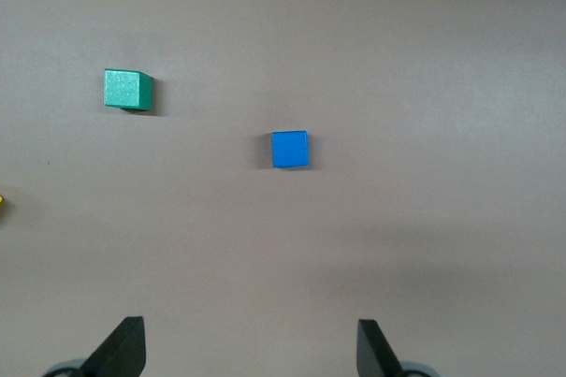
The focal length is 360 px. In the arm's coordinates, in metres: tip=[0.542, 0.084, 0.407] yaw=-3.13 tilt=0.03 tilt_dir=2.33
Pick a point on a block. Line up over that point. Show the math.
Block: at (128, 87)
Going straight down, the gripper lands at: (265, 199)
Offset right in the image: about -0.181 m
Offset up in the image: about 0.164 m
Image right, in the arm's axes = (cos(yaw), sin(yaw)) = (cos(-3.13), sin(-3.13)) = (-1.000, -0.012)
Image up, in the arm's axes = (-sin(yaw), cos(yaw)) = (0.012, -1.000)
Move = offset right * image right + offset up * image up = -0.181 * (-1.000, -0.012) + 0.164 * (0.012, -1.000) = (0.183, -0.162) m
Goal = tip + move = (0.542, 0.084) + (0.183, -0.162) = (0.725, -0.078) m
Length of the move = sqrt(0.183^2 + (-0.162)^2) = 0.244 m
Already lined up (within 0.02 m)? 0.244 >= 0.02, so no
